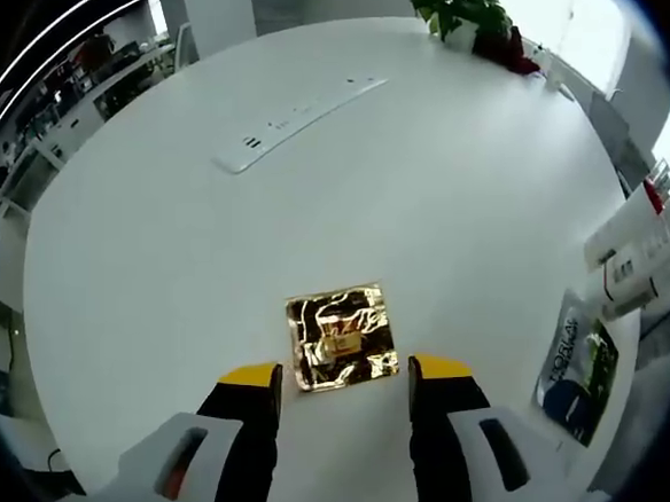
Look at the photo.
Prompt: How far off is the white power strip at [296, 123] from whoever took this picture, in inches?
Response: 10.0 inches

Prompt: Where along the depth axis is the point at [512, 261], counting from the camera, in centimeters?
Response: 16.8 centimeters

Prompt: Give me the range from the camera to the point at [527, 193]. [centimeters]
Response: 20.6 centimeters

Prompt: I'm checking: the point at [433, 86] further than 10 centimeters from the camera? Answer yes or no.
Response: yes

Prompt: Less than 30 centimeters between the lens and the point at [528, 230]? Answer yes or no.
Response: yes

